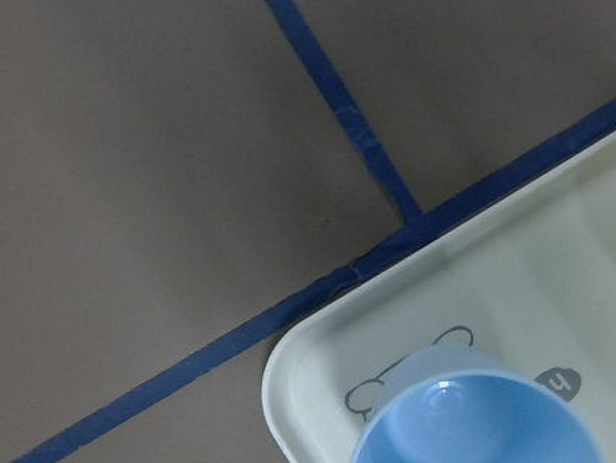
The distance from the camera to the point at <143, 159> comes out to 283 mm.
Comparing the point at <539, 28> and the point at <587, 450>, the smaller distance from the camera belongs to the point at <587, 450>.
The vector from the point at <587, 450> to the point at <409, 315> has a length of 93 mm.
The camera is separated from the point at <121, 203> by 285 mm.
The estimated depth of the point at <176, 267> from the camera is 283 mm.
